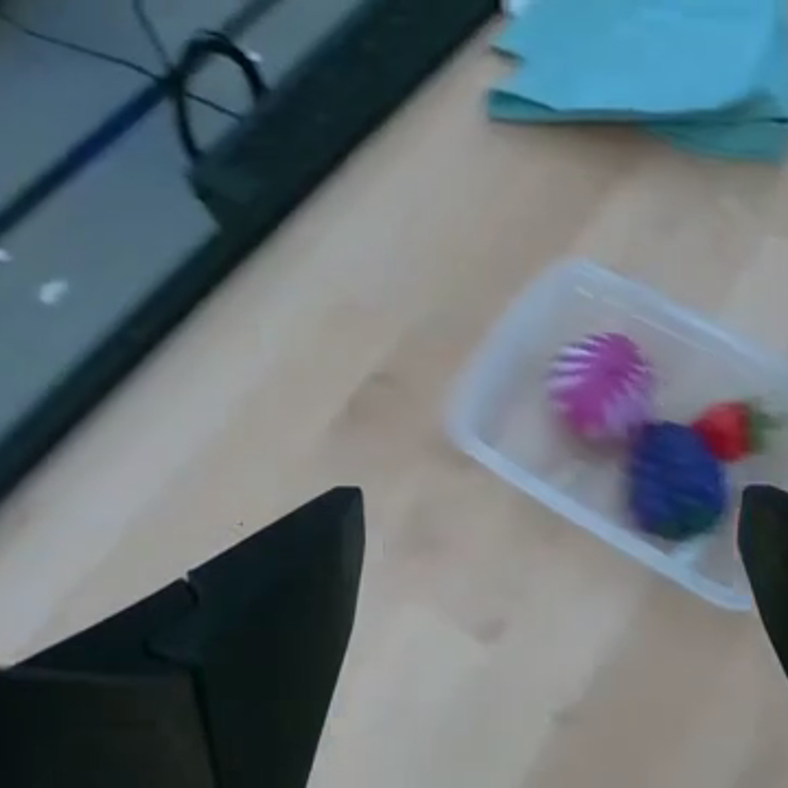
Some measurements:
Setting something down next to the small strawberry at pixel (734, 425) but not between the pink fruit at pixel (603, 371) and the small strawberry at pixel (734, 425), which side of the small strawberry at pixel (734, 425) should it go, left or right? Right
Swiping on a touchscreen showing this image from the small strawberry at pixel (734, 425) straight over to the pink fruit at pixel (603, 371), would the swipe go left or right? Left
